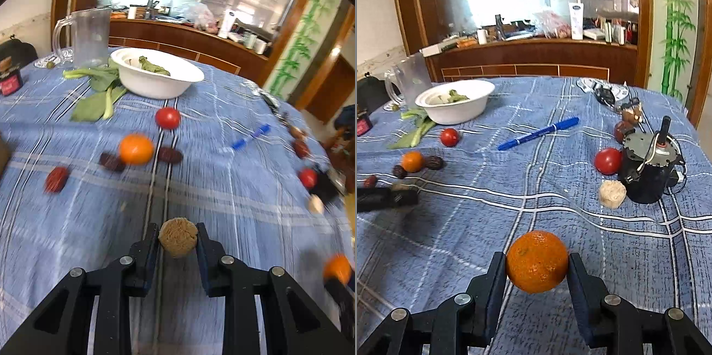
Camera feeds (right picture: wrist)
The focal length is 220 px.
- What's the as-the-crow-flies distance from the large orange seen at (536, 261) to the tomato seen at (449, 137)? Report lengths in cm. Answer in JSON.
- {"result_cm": 27.0}
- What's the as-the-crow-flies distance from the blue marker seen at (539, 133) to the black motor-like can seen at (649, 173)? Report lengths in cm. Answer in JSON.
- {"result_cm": 17.7}
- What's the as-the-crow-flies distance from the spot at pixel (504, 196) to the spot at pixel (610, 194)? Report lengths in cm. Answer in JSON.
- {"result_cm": 10.9}
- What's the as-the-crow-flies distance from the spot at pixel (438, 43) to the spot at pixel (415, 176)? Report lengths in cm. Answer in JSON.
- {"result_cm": 128.4}
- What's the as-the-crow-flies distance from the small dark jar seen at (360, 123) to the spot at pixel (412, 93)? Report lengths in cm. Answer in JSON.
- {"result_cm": 19.1}
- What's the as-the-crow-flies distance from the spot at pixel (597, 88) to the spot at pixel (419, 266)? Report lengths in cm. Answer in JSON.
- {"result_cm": 46.6}
